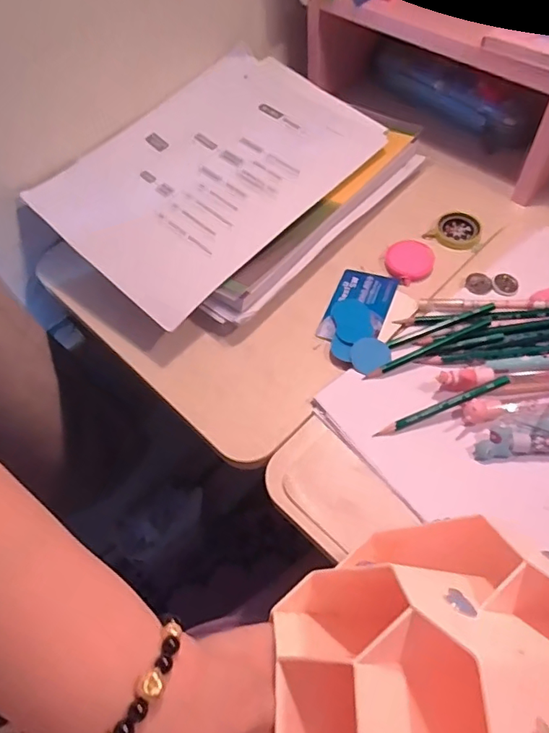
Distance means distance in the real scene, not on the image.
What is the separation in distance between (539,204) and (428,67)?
0.709 feet

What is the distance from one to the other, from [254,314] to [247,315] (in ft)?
0.079

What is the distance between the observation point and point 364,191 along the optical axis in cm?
49.9

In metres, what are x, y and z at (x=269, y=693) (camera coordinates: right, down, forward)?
(-0.002, 0.140, 0.214)

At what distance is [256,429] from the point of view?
1.342 feet

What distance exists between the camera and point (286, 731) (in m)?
0.210

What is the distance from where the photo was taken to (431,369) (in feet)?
1.377

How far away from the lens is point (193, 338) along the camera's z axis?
0.459 m

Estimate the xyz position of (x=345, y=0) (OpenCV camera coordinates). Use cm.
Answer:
(7.4, -37.8, 51.8)

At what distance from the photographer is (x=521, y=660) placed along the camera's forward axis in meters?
0.203

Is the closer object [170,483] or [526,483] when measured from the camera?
[526,483]

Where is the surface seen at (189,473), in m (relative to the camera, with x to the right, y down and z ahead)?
(-0.176, 0.222, 1.038)

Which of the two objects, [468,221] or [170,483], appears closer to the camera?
[468,221]

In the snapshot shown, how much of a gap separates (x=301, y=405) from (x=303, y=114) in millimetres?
317

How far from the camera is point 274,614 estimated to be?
9.78 inches

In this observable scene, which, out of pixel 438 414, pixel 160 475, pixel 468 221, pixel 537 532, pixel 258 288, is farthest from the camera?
pixel 160 475

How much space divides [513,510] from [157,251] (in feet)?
1.176

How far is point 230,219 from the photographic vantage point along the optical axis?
1.526 feet

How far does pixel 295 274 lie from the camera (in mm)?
464

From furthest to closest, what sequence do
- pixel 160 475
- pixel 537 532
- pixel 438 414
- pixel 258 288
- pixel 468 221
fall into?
pixel 160 475 > pixel 468 221 > pixel 258 288 > pixel 438 414 > pixel 537 532

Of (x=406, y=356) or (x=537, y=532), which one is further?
(x=406, y=356)

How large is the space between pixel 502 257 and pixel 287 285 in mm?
209

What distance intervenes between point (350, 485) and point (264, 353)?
5.63 inches
